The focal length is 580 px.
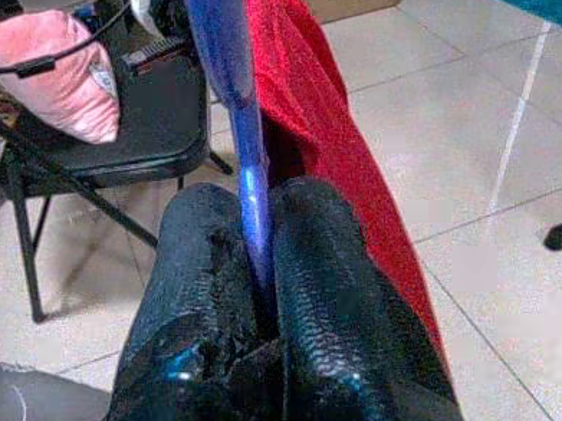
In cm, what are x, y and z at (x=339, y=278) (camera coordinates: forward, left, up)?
(6.9, -0.7, -0.8)

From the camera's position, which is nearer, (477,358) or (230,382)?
(230,382)

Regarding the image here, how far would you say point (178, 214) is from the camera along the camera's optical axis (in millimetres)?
83

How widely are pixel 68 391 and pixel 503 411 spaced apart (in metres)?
0.80

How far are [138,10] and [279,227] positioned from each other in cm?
33.0

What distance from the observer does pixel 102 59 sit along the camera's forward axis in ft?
3.23

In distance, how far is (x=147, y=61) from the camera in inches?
13.56

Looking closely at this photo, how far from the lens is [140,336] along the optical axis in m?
0.07

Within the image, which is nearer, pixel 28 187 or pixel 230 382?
pixel 230 382

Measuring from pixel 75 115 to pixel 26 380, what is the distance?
0.62 m

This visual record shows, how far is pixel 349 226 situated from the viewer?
79 mm

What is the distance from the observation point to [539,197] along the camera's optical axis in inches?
51.37

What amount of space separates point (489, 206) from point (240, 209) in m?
1.29

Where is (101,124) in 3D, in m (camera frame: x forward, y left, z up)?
(0.949, 0.301, 0.146)

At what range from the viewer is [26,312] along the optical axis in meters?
1.15

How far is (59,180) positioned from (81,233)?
0.40 metres

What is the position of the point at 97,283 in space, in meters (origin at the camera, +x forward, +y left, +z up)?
(1.196, 0.383, -0.152)

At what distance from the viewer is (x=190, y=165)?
945 mm

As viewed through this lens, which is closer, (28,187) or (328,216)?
(328,216)

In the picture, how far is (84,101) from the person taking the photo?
926 mm
